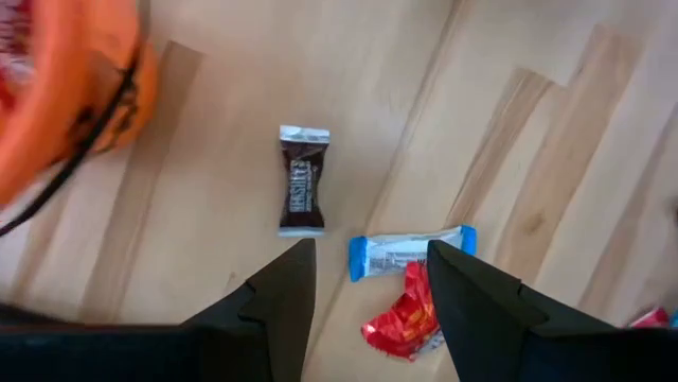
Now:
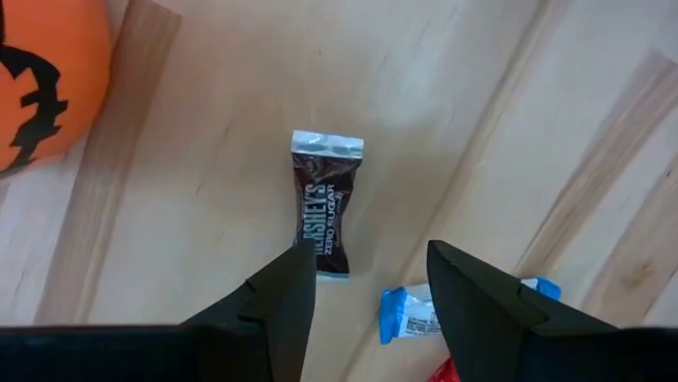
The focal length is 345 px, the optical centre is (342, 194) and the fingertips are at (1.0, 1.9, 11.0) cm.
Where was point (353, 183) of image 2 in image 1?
[323, 159]
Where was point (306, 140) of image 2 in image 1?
[290, 132]
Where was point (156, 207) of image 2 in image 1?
[182, 188]
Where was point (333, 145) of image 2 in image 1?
[308, 135]
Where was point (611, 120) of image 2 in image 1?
[499, 110]
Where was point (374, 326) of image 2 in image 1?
[346, 270]
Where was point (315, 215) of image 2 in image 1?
[298, 182]
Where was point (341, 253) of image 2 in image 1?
[318, 211]
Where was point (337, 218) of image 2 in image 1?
[314, 185]
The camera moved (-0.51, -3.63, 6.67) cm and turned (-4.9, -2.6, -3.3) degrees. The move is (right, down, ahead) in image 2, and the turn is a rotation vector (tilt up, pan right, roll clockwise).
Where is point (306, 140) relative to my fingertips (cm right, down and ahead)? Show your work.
In image 1: (290, 132)
Lens distortion: small
Without the rotation = (290, 132) rotated by (4.9, 2.6, 3.3) degrees = (310, 99)
Disparity in y = 99 − 140 = -41 px
Pixels from centre = 99 − 194 = -95 px
Depth = (focal length × move down − pixels from centre × move ahead) / disparity = (345 × (-3.63) − (-95) × 6.67) / (-41) = (-1252.35 − (-633.65)) / (-41) = -618.7 / (-41) = 15.1 cm
Right of the camera = (x − centre x) × depth / focal length = (306 − 342) × 15.1 / 345 = -1.6 cm
Down from the camera = (y − centre y) × depth / focal length = (140 − 194) × 15.1 / 345 = -2.4 cm
From the fingertips = (right, down, depth) − fingertips = (-1.6, -2.4, 15.1) − (1.0, 1.9, 11.0) = (-2.6, -4.3, 4.1) cm
Would the fingertips close on that exact spot? no
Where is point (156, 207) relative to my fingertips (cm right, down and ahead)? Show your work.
In image 1: (182, 188)
Lens distortion: small
Without the rotation = (182, 188) rotated by (4.9, 2.6, 3.3) degrees = (201, 150)
Disparity in y = 150 − 207 = -57 px
Pixels from centre = 150 − 194 = -44 px
Depth = (focal length × move down − pixels from centre × move ahead) / disparity = (345 × (-3.63) − (-44) × 6.67) / (-57) = (-1252.35 − (-293.48)) / (-57) = -958.87 / (-57) = 16.8 cm
Right of the camera = (x − centre x) × depth / focal length = (156 − 342) × 16.8 / 345 = -9.1 cm
Down from the camera = (y − centre y) × depth / focal length = (207 − 194) × 16.8 / 345 = 0.6 cm
From the fingertips = (right, down, depth) − fingertips = (-9.1, 0.6, 16.8) − (1.0, 1.9, 11.0) = (-10.1, -1.3, 5.8) cm
Would the fingertips close on that exact spot? no
